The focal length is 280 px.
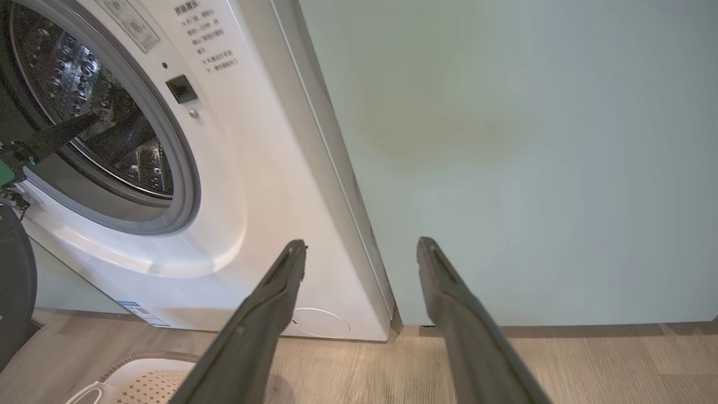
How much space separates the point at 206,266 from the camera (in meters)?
0.423

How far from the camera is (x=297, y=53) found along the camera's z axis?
20.6cm

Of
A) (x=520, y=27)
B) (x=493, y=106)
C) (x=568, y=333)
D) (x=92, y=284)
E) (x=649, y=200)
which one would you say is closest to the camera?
(x=520, y=27)

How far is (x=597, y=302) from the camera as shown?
32.7 centimetres

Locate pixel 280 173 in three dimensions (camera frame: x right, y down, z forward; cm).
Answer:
(-7.4, -2.6, 26.4)

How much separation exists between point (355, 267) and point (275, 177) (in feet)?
0.513

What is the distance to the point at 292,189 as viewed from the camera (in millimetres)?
276

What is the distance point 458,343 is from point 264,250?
0.323 meters

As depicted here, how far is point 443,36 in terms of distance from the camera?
17.7cm

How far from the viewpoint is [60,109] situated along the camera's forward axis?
416mm

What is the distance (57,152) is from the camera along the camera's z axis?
1.327 feet

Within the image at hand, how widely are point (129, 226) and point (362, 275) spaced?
14.07 inches

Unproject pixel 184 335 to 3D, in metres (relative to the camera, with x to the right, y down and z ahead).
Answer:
(-0.403, 0.314, 0.630)

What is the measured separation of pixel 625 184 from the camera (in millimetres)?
223

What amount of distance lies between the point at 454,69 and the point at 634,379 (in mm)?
510

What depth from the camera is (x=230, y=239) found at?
14.70 inches

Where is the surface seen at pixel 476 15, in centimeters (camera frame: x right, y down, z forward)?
(7.3, -11.4, 16.7)

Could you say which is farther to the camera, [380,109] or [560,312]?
[560,312]

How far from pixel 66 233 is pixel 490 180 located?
64.0cm

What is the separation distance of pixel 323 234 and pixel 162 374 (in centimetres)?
41.5

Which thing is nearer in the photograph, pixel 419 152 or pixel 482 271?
pixel 419 152

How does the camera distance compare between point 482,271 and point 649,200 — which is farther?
point 482,271

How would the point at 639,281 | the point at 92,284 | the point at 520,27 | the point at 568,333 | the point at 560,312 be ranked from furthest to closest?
the point at 92,284 → the point at 568,333 → the point at 560,312 → the point at 639,281 → the point at 520,27
